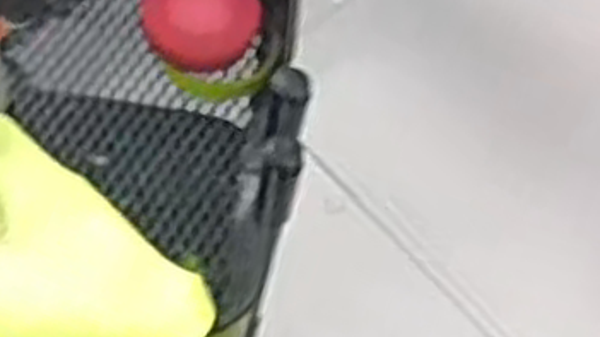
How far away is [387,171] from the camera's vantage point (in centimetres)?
197.6

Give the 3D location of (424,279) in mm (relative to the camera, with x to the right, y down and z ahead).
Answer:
(162, 145, 1618)

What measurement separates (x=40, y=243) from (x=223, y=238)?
0.141 meters

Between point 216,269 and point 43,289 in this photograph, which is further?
point 216,269

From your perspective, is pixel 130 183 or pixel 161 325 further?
pixel 130 183

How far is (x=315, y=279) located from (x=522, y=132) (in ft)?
1.858

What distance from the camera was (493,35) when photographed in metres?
1.908

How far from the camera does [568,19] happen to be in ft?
6.228

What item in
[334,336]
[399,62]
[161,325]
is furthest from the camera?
[399,62]

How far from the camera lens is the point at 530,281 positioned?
2.063 m

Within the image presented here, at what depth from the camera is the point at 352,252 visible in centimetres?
159.4

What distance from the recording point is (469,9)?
73.80 inches

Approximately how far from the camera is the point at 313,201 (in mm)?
1592

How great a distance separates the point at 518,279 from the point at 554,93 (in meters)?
0.314

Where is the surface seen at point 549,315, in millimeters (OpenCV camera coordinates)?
(414, 245, 2077)

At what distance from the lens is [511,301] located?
81.05 inches

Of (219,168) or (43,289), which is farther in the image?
(219,168)

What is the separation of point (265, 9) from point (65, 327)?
316mm

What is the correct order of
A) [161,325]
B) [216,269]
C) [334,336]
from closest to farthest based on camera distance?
[161,325] → [216,269] → [334,336]

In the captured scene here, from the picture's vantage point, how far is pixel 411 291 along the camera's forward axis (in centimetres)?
161.0

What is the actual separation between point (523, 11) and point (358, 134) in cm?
30.5

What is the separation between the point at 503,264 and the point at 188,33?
1.312 m

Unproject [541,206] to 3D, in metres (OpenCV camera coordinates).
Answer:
(0.392, 0.062, 2.047)
